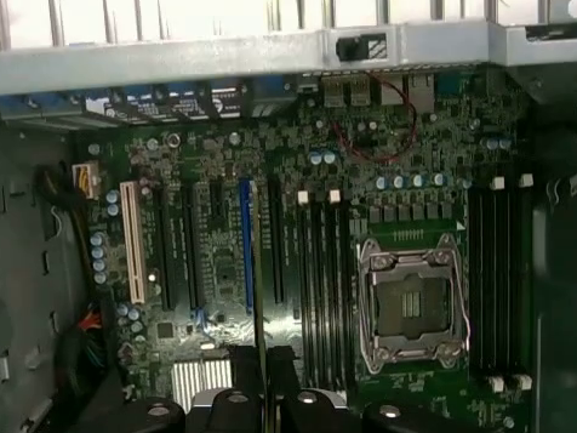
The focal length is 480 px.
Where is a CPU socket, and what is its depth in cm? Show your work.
Pixel: (411, 301)
Endpoints: (409, 251), (416, 359)
Size in pixels = √((416 − 409)² + (359 − 251)²) = 108 px
Real size ≈ 8.3 cm
Distance = focal length × real size ÷ size in pixels = 480 × 8.3 ÷ 108 = 36.9 cm
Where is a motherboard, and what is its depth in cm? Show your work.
Pixel: (342, 222)
Endpoints: (91, 258), (529, 255)
Size in pixels = √((529 − 91)² + (258 − 255)²) = 438 px
Real size ≈ 32.0 cm
Distance = focal length × real size ÷ size in pixels = 480 × 32.0 ÷ 438 = 35.1 cm
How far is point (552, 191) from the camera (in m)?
0.326
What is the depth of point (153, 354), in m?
0.359
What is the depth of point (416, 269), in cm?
34.5
